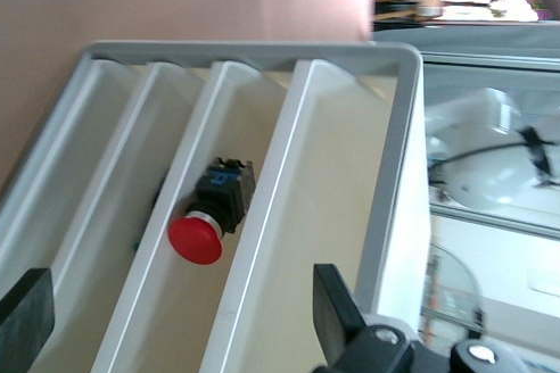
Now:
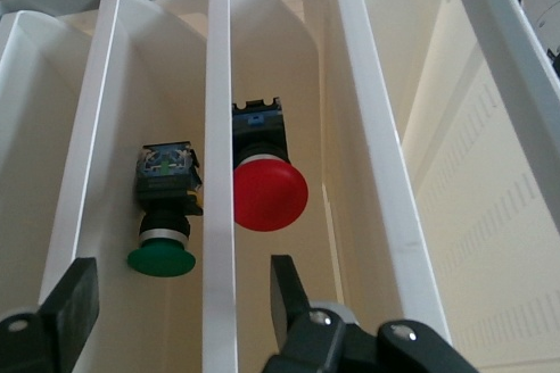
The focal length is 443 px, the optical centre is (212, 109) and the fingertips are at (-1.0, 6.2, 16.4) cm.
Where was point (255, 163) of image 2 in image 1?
[191, 219]
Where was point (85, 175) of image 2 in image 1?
[98, 191]
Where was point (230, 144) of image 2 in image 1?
[173, 201]
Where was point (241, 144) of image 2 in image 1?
[201, 197]
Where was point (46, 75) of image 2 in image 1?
[118, 101]
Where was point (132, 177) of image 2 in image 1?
[152, 187]
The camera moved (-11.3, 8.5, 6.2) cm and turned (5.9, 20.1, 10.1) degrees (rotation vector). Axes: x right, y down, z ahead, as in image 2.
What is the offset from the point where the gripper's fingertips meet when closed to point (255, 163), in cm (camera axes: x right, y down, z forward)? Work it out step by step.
In image 1: (191, 219)
Lens distortion: small
With the camera's turn undone = (191, 219) rotated by (-5.9, -20.1, -10.1) degrees = (50, 297)
Parallax in x = 50 - 255 = -205 px
Pixels from centre = 50 - 212 = -162 px
Depth = (focal length × move right - pixels from centre × move ahead) / parallax = (443 × (-11.3) - (-162) × 6.2) / (-205) = (-5005.9 - (-1004.4)) / (-205) = -4001.5 / (-205) = 19.5 cm
Right of the camera = (x - centre x) × depth / focal length = (255 - 212) × 19.5 / 443 = 1.9 cm
Down from the camera = (y - centre y) × depth / focal length = (163 - 109) × 19.5 / 443 = 2.4 cm
From the fingertips = (right, down, depth) - fingertips = (1.9, 2.4, 19.5) - (-1.0, 6.2, 16.4) = (2.9, -3.8, 3.1) cm
Would closing now pinch that exact spot? no
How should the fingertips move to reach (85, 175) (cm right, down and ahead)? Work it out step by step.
In image 1: (98, 191)
Lens distortion: small
With the camera's turn undone = (98, 191) rotated by (-5.9, -20.1, -10.1) degrees = (-73, 296)
Parallax in x = -73 - 85 = -158 px
Pixels from centre = -73 - 212 = -285 px
Depth = (focal length × move right - pixels from centre × move ahead) / parallax = (443 × (-11.3) - (-285) × 6.2) / (-158) = (-5005.9 - (-1767)) / (-158) = -3238.9 / (-158) = 20.5 cm
Right of the camera = (x - centre x) × depth / focal length = (85 - 212) × 20.5 / 443 = -5.9 cm
Down from the camera = (y - centre y) × depth / focal length = (175 - 109) × 20.5 / 443 = 3.1 cm
From the fingertips = (right, down, depth) - fingertips = (-5.9, 3.1, 20.5) - (-1.0, 6.2, 16.4) = (-4.9, -3.1, 4.1) cm
Would closing now pinch that exact spot? no
